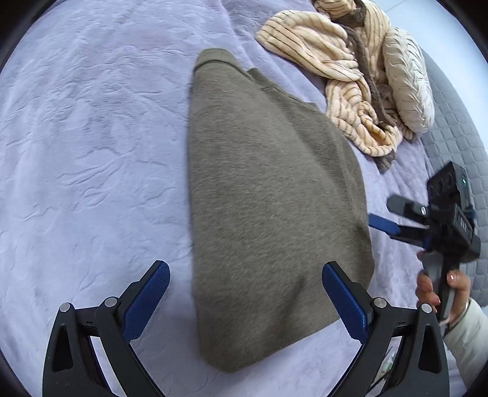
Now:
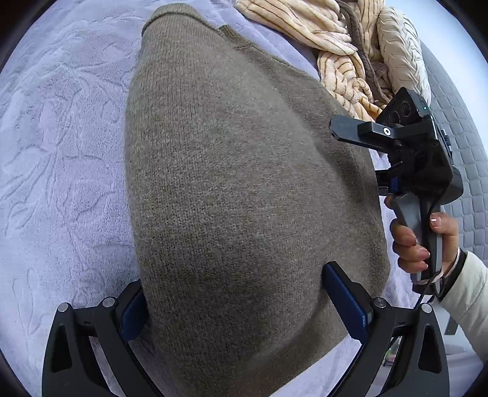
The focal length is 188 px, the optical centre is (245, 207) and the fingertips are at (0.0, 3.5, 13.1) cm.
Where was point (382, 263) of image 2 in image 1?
[367, 259]
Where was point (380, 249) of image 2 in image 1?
[365, 248]
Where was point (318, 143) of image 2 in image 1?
[319, 166]
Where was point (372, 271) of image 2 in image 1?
[360, 266]
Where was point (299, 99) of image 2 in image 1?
[308, 131]
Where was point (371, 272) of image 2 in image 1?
[359, 267]
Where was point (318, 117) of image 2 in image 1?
[320, 145]
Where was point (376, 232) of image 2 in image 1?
[363, 234]
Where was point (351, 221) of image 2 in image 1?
[343, 224]
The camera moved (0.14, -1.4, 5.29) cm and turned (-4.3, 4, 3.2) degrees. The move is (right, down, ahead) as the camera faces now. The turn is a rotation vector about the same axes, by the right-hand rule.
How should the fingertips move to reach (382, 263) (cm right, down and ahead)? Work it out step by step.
In image 1: (367, 259)
Lens distortion: too large to triangulate
Estimated depth ≈ 14.1 cm
Right of the camera ≈ 13.2 cm
Down from the camera ≈ 5.3 cm
From the fingertips = (right, down, depth) - fingertips = (13.2, 5.3, 14.1) - (0.0, 3.5, 13.1) = (13.2, 1.8, 1.0) cm
If I closed now, would that point be between the fingertips? no
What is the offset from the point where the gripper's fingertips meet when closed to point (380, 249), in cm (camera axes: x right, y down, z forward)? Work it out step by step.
In image 1: (365, 248)
Lens distortion: too large to triangulate
Estimated depth ≈ 14.1 cm
Right of the camera ≈ 12.7 cm
Down from the camera ≈ 3.9 cm
From the fingertips = (right, down, depth) - fingertips = (12.7, 3.9, 14.1) - (0.0, 3.5, 13.1) = (12.7, 0.4, 1.0) cm
If I closed now, would that point be between the fingertips? no
